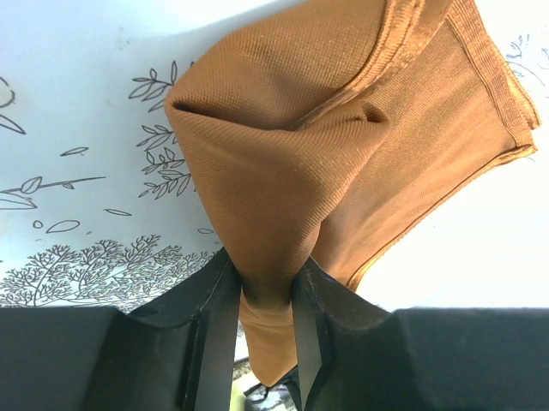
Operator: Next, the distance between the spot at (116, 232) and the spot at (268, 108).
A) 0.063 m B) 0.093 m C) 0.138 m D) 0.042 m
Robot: A
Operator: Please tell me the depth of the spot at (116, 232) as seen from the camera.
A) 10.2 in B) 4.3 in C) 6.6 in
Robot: B
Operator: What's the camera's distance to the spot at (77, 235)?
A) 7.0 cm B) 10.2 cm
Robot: B
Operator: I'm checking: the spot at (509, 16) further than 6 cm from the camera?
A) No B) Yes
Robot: B
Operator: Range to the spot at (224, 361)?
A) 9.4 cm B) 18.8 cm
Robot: A
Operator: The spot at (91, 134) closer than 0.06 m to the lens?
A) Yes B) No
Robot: B
